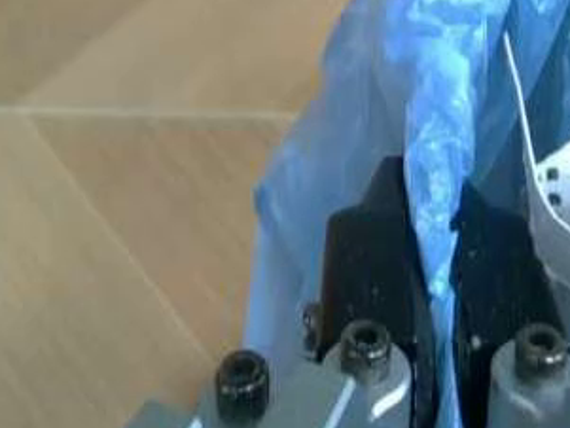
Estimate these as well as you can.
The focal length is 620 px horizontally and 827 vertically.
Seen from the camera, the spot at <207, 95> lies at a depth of 56 centimetres.
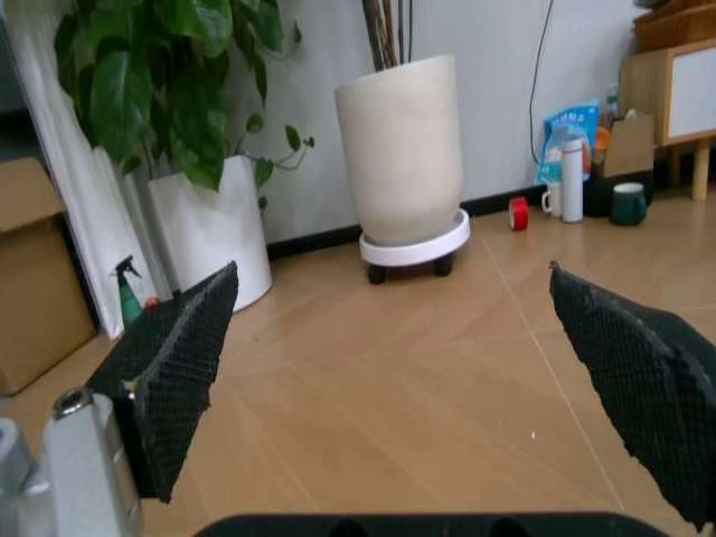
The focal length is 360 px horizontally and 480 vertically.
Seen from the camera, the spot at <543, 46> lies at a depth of 144 centimetres.
